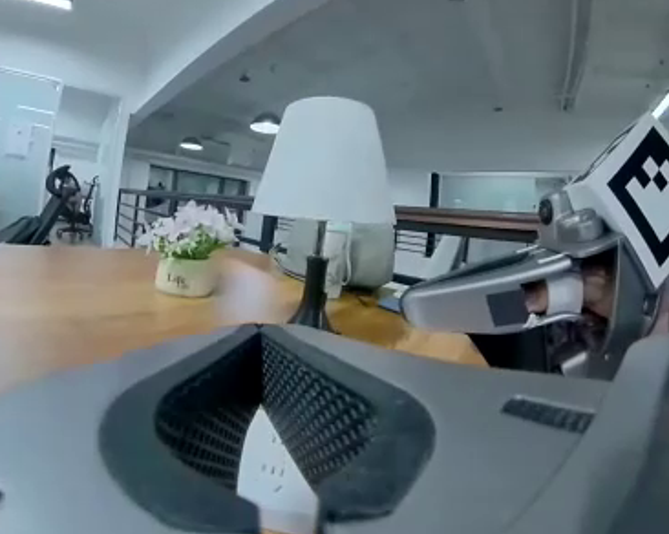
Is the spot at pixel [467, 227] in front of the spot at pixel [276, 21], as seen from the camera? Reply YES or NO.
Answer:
YES
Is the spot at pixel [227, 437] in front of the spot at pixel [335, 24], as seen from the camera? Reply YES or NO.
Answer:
YES
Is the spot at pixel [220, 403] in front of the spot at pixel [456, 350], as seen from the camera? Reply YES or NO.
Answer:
YES
